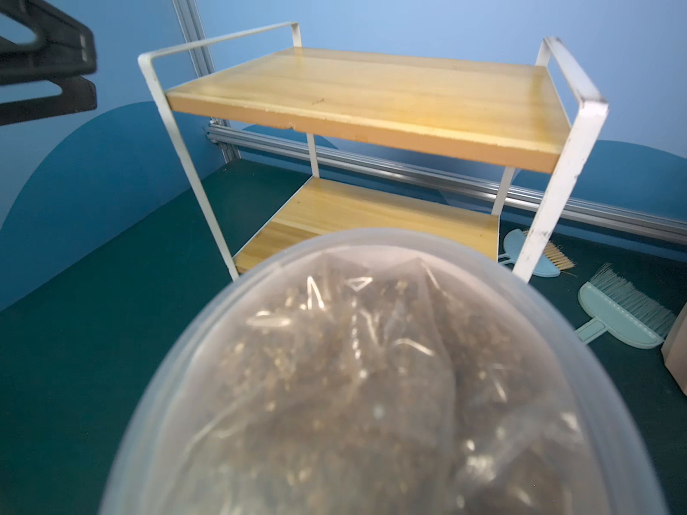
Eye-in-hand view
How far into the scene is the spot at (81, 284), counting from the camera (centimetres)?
Roughly 57.7 centimetres from the viewpoint.
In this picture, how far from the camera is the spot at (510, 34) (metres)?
That's 0.428 metres.
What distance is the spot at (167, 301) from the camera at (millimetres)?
Estimated at 538 millimetres.
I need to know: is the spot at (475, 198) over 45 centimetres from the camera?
yes
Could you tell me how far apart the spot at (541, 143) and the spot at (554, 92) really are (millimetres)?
Approximately 96 millimetres.
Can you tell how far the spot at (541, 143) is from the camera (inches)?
Around 5.9 inches.
